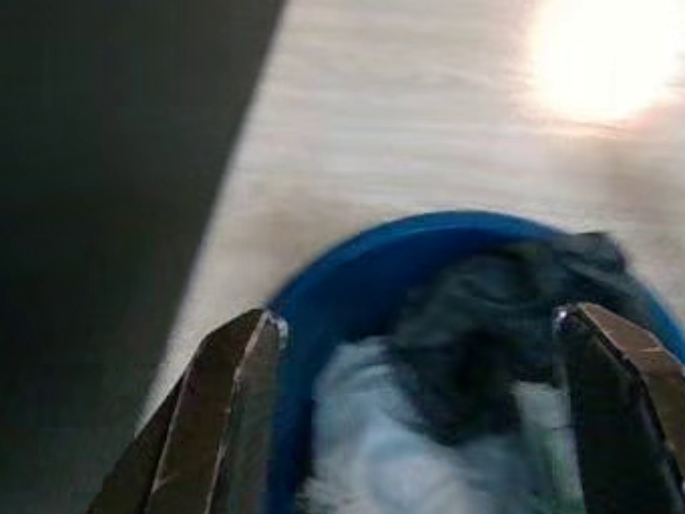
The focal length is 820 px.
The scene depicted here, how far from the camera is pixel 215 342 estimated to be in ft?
0.328

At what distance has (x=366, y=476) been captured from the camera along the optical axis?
58.1 centimetres

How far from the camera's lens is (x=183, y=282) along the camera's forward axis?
2.651ft

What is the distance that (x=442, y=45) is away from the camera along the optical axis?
2.937 feet

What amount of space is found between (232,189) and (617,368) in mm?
790

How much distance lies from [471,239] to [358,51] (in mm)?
442

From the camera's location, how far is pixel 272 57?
0.919 meters

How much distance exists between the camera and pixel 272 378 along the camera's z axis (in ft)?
0.359

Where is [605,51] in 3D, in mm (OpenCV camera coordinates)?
(281, -220, 863)

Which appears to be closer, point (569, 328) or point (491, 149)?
point (569, 328)

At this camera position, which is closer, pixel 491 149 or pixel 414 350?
pixel 414 350

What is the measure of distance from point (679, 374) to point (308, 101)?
82.8cm

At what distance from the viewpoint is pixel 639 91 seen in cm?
84.1

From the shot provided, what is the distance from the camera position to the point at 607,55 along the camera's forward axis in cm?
86.1

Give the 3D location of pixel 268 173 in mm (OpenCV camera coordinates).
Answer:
(-77, -88, 868)

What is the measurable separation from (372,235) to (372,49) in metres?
0.433

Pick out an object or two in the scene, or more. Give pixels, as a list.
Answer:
- bucket (318, 304)

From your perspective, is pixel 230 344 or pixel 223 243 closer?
pixel 230 344
